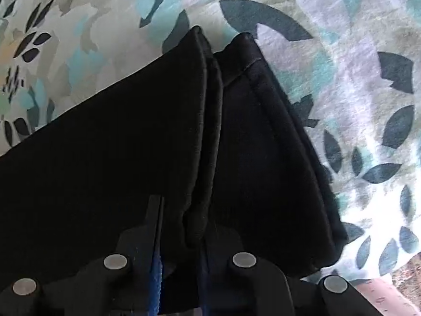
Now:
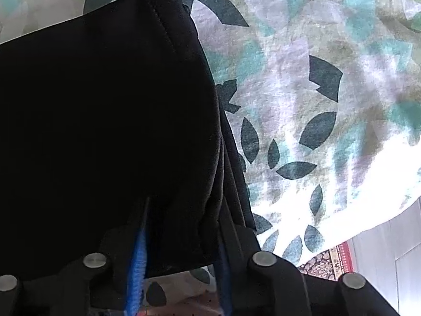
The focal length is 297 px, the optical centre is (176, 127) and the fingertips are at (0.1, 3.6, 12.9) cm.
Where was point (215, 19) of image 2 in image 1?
[281, 38]
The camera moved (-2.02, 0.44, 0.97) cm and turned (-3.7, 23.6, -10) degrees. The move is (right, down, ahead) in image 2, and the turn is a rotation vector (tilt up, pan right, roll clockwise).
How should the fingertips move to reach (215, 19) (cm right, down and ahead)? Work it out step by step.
Same point in image 1: (281, 38)
Lens distortion: too large to triangulate
Depth by eye ≈ 15.8 cm
Right of the camera ≈ 2.2 cm
Down from the camera ≈ -6.1 cm
Offset = (right, down, depth) − fingertips = (2.2, -6.1, 15.8) − (0.1, 3.6, 12.9) = (2.1, -9.7, 2.9) cm
Would the fingertips close on that exact spot? no
